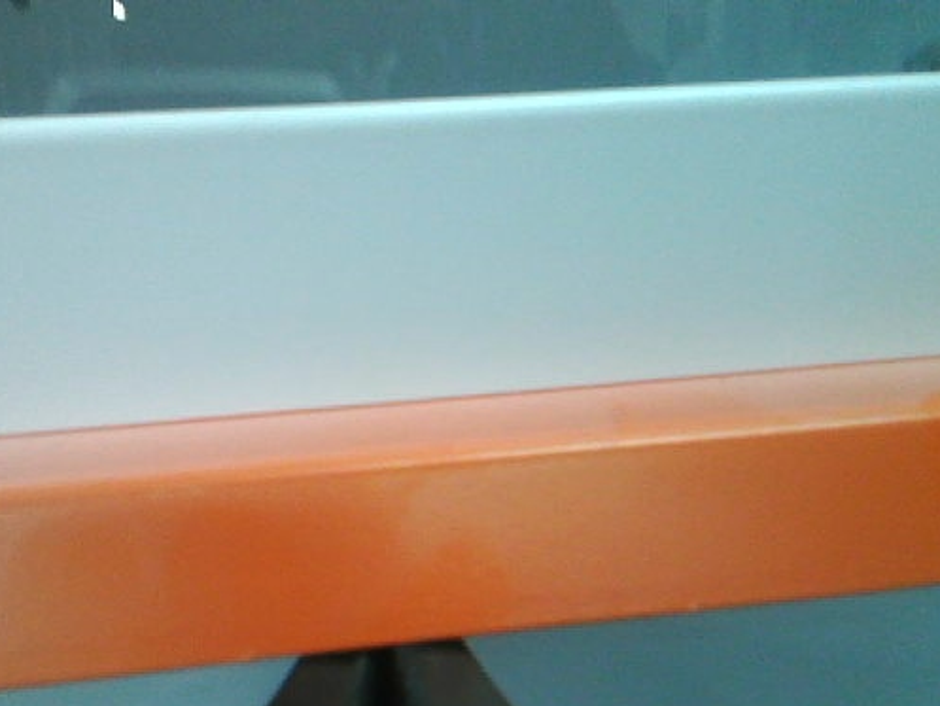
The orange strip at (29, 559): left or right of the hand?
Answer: left
